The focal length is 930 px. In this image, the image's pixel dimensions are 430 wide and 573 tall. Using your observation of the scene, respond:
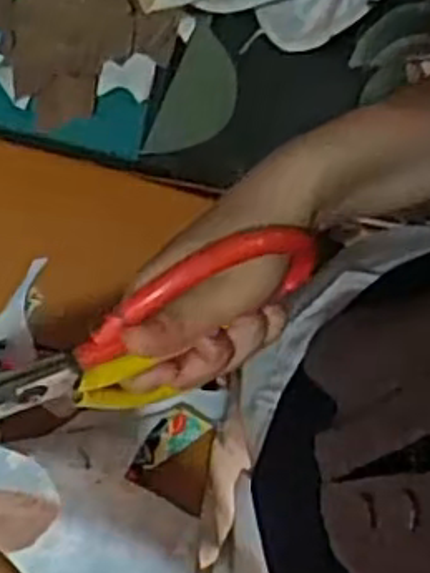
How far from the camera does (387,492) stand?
33.1 centimetres

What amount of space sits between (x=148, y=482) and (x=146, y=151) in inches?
10.53

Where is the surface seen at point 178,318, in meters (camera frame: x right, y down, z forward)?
(-0.014, 0.012, 0.358)

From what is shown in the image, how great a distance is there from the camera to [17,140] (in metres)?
0.719

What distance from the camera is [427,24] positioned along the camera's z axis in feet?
2.321

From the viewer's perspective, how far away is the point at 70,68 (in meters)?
0.724

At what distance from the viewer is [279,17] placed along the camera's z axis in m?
0.549

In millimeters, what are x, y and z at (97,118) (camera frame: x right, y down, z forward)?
(-92, -130, 728)

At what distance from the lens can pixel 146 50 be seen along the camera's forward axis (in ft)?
2.384

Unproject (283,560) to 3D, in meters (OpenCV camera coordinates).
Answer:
(0.033, 0.136, 0.461)

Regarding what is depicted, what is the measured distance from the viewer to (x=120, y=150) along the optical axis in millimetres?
721

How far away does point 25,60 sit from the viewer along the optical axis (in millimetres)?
717

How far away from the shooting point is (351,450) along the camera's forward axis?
1.258 feet
